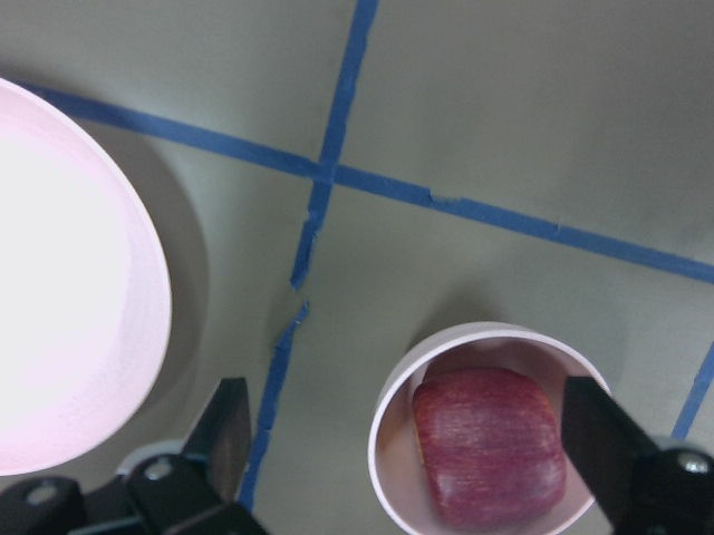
The bowl at column 521, row 350 lies at roughly 274 millimeters from the camera.
To reach the apple at column 484, row 420, the hand has to go right.
The bowl at column 521, row 350 is positioned to the gripper's right.
To grasp the plate at column 85, row 289, the jaws have to slide left.
In camera coordinates, the plate at column 85, row 289 has a depth of 265 millimeters.
